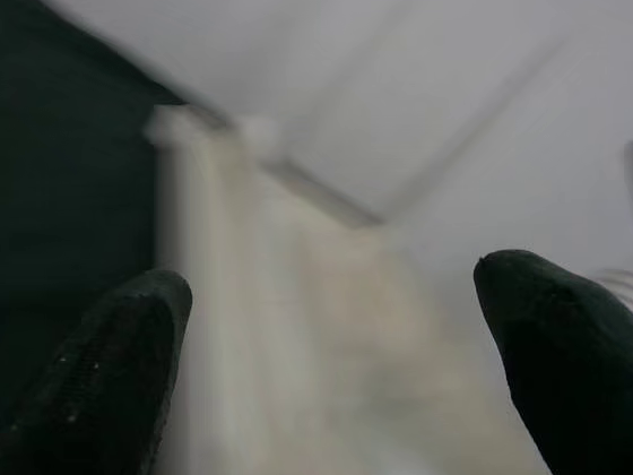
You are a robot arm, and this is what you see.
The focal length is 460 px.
The distance between the camera and the spot at pixel [592, 373] comes out to 6.5 centimetres.
From where the picture was taken, the spot at pixel [632, 433] is about 6.0 centimetres away.
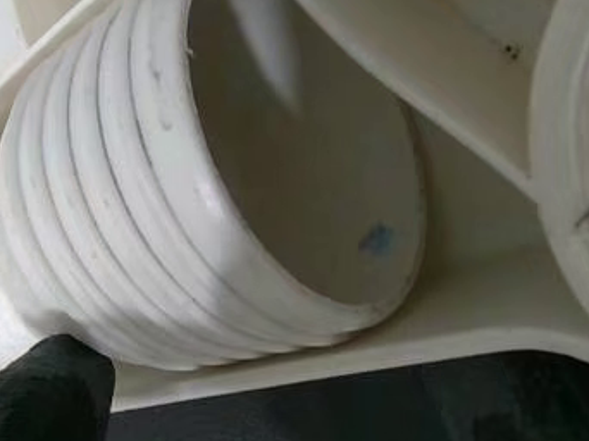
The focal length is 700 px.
The distance between the camera and the spot at pixel [24, 224] comes out to 9.1 centimetres.
From where the picture was taken, the spot at pixel [574, 354] is about 7.0 centimetres away.
